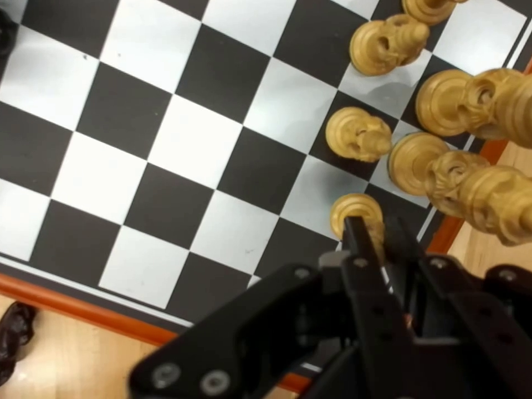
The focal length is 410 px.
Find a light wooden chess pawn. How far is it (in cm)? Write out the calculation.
Pixel: (388, 40)
Endpoints: (384, 20), (395, 67)
Size in pixels = sqrt((395 - 384)^2 + (67 - 20)^2) = 48 px
Actual size ≈ 2.0 cm
Depth = focal length * actual size / size in pixels = 410 * 2.0 / 48 = 17.1 cm
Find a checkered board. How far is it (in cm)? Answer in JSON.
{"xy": [149, 176], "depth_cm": 22.4}
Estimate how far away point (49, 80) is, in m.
0.209
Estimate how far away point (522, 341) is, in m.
0.086
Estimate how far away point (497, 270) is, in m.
0.122
